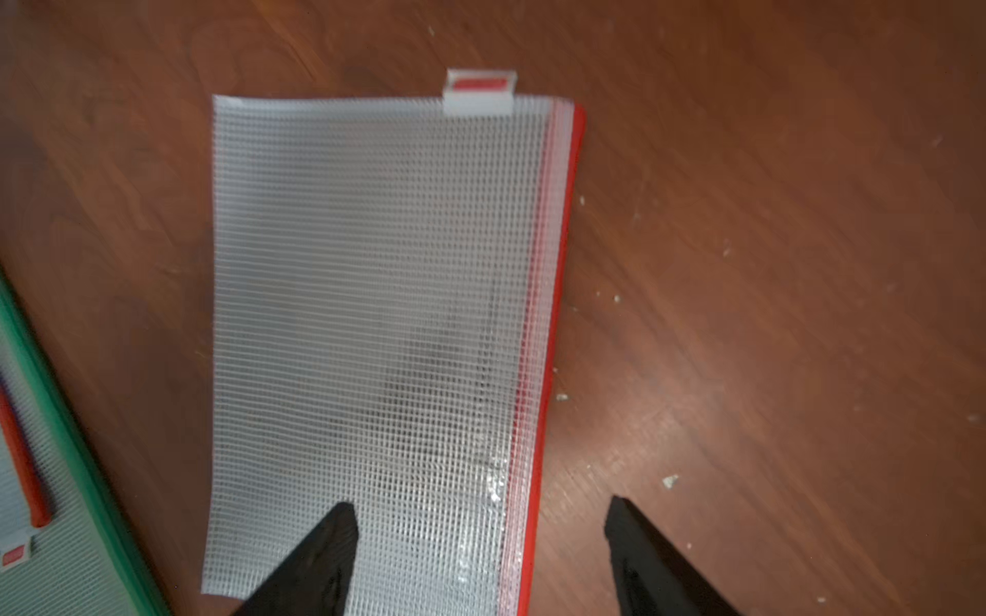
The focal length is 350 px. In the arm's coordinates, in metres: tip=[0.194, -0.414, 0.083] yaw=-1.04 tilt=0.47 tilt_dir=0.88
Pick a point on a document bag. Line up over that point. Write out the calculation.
Document bag: pixel (373, 320)
Where the gripper would land: (514, 421)
Offset right in the picture: about -0.071 m
Offset up in the picture: about 0.044 m
Picture right, in the arm's axes = (cos(yaw), sin(yaw)) = (cos(-1.04), sin(-1.04)) = (0.506, -0.862)
Picture up, in the arm's axes = (-sin(yaw), cos(yaw)) = (0.862, 0.506)
Move = offset right * picture right + offset up * picture up = -0.071 * (0.506, -0.862) + 0.044 * (0.862, 0.506) = (0.002, 0.083) m
Target = tip + move = (0.194, -0.414) + (0.002, 0.083) = (0.196, -0.331) m
Length of the move = sqrt(0.002^2 + 0.083^2) = 0.083 m
Lined up before the move (within 0.02 m)? 0.083 >= 0.02, so no
